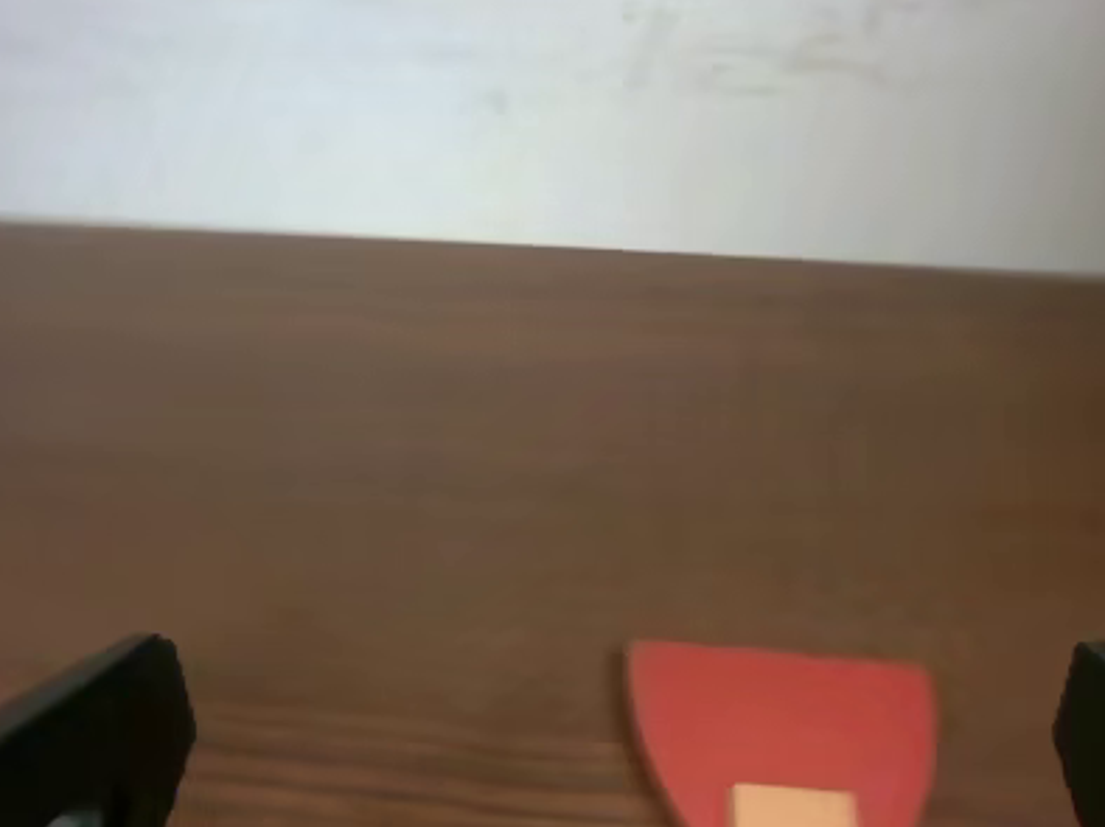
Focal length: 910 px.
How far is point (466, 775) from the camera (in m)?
0.276
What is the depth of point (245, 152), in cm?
60.6
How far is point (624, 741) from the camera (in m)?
0.288
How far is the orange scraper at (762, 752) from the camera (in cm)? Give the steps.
Physical size ≈ 8.7 cm
Edge pixels: (642, 743), (933, 765)
Apparent size = sqrt((933 - 642)^2 + (765 - 743)^2) = 292 px
Depth = focal length * physical size / apparent size = 910 * 8.7 / 292 = 27.1 cm
